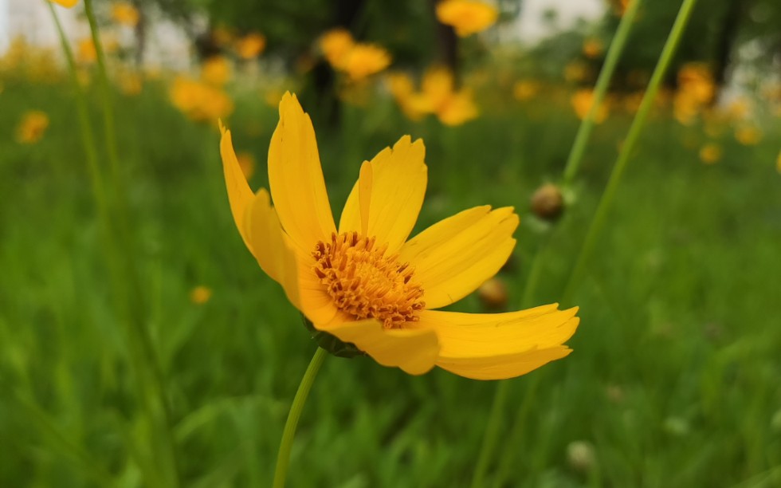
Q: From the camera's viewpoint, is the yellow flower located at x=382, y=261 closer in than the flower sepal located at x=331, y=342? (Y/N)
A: N.
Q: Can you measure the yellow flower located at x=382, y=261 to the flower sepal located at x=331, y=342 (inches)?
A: Going straight from the yellow flower located at x=382, y=261 to the flower sepal located at x=331, y=342 covers 1.0 in.
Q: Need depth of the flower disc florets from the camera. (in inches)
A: The camera sees the flower disc florets at a depth of 4.2 in.
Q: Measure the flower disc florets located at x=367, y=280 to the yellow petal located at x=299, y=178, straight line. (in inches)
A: As the crow flies, the flower disc florets located at x=367, y=280 to the yellow petal located at x=299, y=178 is 0.6 in.
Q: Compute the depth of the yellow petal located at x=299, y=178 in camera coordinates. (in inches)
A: The yellow petal located at x=299, y=178 sits 4.0 in from the camera.
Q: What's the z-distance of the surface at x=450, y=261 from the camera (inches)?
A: From where the picture was taken, the surface at x=450, y=261 is about 4.4 in away.
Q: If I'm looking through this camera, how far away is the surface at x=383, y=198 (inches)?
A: The camera is separated from the surface at x=383, y=198 by 4.4 in.
